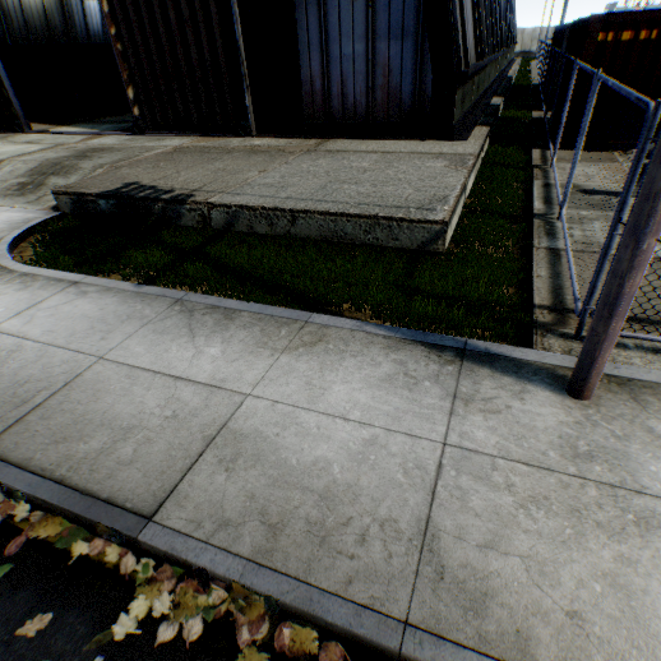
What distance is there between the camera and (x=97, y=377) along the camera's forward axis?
426cm

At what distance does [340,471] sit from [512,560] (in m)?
1.28

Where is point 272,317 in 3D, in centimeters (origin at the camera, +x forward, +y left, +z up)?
(503, 71, 16)

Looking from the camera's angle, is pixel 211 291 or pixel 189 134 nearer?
pixel 211 291

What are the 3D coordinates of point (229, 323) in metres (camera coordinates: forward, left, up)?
(4.97, 1.23, 0.08)

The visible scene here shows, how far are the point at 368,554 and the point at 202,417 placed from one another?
1.89 metres

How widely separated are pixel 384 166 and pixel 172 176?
4.69 metres

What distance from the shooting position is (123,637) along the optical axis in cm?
246

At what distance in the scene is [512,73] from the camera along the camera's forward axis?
2990 cm

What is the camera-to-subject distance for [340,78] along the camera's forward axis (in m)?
11.3

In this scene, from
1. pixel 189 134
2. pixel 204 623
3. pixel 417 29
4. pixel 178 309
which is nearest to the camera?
pixel 204 623

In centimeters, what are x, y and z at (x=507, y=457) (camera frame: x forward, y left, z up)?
(314, -137, -99)

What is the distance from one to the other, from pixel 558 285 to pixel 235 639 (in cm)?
515

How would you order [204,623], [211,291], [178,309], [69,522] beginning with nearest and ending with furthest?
[204,623] → [69,522] → [178,309] → [211,291]

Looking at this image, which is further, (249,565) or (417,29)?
(417,29)

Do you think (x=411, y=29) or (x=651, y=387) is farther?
(x=411, y=29)

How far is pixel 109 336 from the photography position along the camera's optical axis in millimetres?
4886

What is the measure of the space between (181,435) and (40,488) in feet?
3.51

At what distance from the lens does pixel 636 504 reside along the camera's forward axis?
276 cm

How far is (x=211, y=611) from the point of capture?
254 centimetres

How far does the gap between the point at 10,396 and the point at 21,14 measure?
104 ft

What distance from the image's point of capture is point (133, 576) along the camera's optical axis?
2.77 metres

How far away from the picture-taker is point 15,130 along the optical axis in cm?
1650
